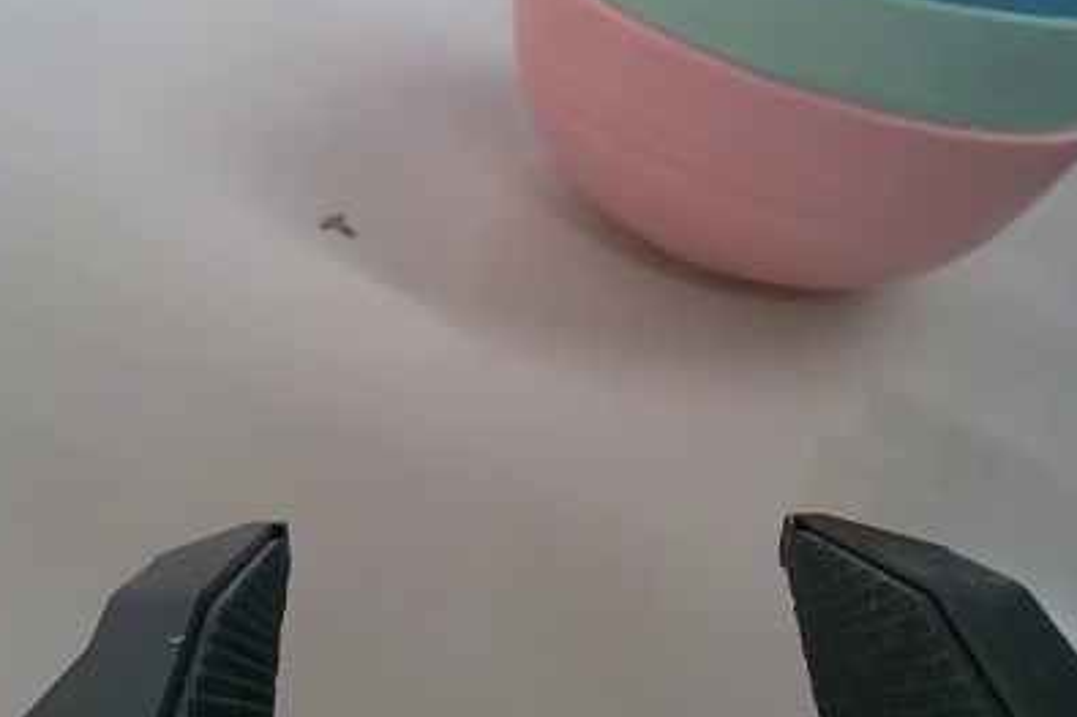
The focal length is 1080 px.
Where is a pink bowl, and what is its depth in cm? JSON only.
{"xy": [753, 178], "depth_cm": 21.2}
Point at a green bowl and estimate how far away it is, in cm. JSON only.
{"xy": [928, 61], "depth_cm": 18.7}
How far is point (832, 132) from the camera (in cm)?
19.9
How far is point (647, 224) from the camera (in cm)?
24.0
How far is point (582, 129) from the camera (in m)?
0.23
